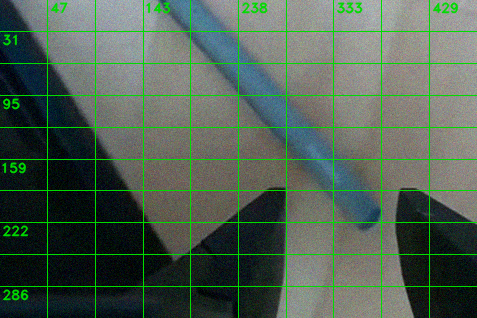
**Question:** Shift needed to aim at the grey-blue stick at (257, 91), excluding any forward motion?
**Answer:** left 0.022 m, then up 0.025 m

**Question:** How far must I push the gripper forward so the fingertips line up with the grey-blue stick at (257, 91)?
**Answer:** 0.015 m

